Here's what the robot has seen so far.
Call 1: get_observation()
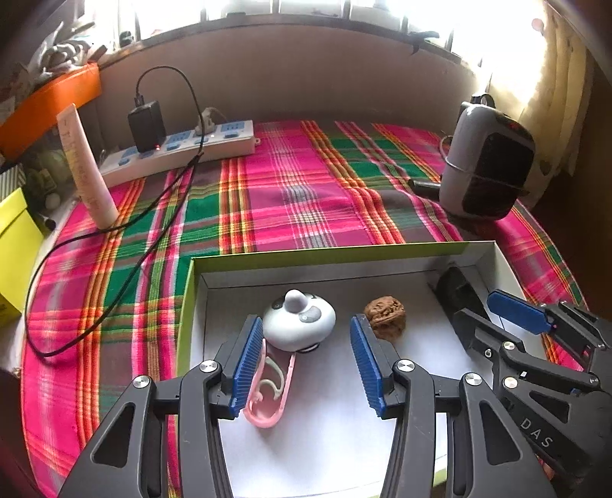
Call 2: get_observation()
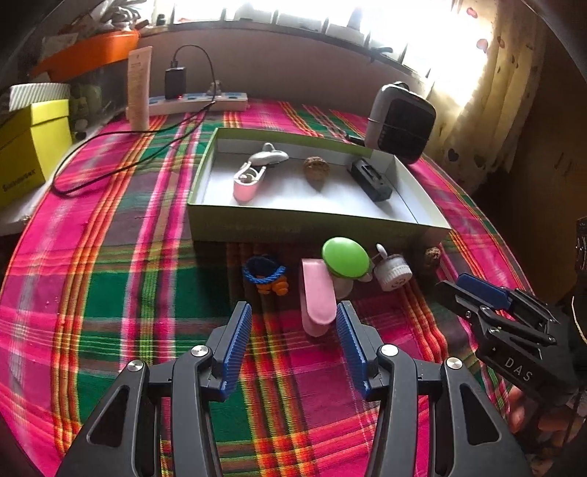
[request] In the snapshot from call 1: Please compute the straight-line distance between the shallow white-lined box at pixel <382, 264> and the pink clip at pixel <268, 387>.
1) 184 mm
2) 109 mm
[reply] 2
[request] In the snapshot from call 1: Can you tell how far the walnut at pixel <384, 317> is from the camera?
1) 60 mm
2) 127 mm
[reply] 2
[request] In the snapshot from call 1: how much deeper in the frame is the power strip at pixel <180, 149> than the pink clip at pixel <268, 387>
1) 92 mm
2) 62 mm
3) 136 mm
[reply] 3
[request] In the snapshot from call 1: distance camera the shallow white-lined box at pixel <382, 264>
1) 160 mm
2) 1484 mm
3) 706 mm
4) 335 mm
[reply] 1
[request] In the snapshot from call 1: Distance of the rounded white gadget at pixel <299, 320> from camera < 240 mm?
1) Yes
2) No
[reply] 1
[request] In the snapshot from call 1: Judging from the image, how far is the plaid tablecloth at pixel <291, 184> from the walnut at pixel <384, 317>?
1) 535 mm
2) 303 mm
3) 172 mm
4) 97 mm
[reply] 3
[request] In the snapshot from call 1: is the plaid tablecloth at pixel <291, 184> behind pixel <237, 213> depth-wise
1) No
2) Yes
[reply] 2
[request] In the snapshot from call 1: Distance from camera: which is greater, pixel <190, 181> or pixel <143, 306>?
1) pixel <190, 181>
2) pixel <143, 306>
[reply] 1
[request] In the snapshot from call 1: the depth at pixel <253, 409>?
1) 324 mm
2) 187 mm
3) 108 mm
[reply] 3
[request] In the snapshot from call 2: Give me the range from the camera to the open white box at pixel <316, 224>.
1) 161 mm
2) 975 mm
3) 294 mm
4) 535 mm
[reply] 1
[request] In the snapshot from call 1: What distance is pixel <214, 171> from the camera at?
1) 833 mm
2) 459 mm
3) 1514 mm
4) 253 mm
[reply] 4
